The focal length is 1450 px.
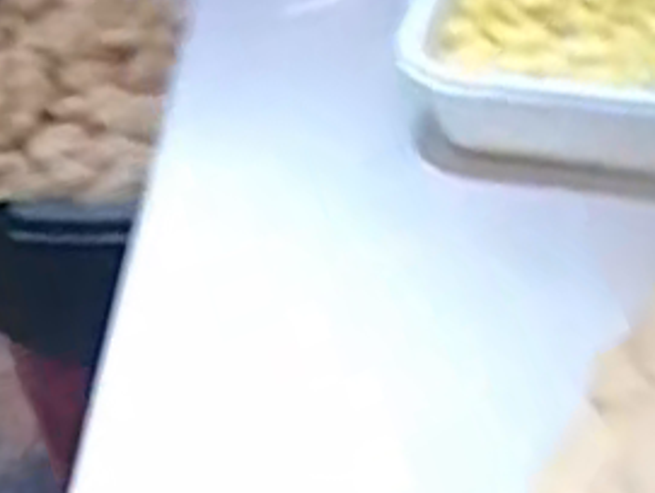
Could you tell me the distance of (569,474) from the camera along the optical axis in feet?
1.87

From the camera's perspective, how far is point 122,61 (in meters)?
1.25

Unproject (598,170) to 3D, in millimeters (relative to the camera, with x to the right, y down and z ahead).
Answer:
(133, -37, 707)

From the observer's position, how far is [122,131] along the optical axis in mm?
1197

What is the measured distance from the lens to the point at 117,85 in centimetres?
124.8

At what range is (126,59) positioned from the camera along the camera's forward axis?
124.8cm

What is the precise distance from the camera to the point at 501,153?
711mm

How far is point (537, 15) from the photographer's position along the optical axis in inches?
30.42

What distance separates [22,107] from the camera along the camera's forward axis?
49.20 inches

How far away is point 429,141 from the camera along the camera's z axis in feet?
2.41
